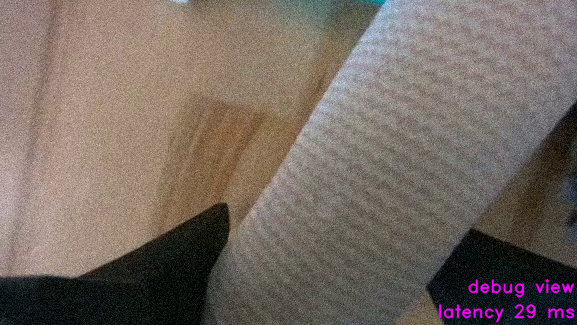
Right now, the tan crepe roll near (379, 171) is 4.7 cm from the gripper tips.
